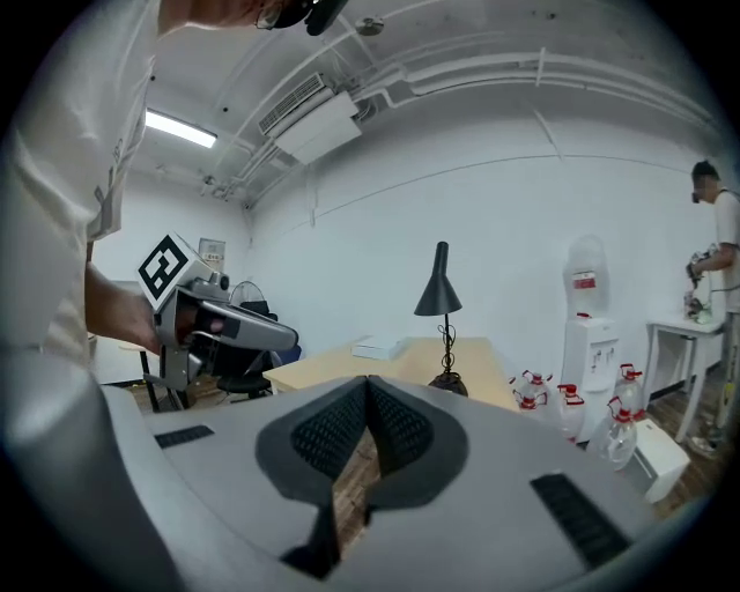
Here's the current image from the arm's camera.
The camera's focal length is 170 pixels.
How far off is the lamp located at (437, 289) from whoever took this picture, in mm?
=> 495 mm
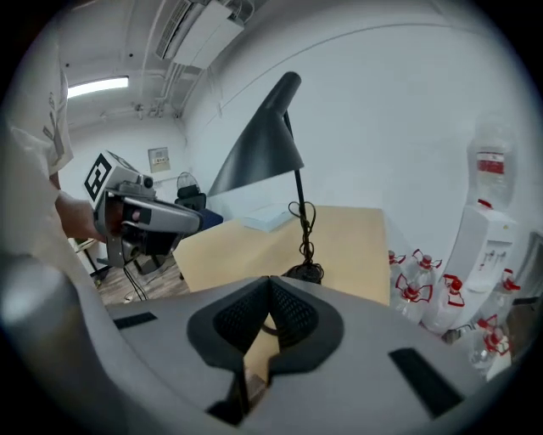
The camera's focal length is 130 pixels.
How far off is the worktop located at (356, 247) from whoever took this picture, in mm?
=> 417 mm
